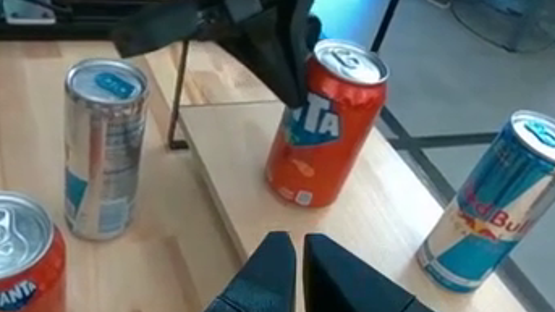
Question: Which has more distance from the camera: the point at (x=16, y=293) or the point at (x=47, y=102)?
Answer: the point at (x=47, y=102)

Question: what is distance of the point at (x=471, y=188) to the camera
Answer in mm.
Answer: 362 mm

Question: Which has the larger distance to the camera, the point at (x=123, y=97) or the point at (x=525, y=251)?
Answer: the point at (x=525, y=251)

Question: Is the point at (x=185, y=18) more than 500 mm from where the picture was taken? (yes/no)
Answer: no

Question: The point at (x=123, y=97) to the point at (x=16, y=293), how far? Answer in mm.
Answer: 139 mm

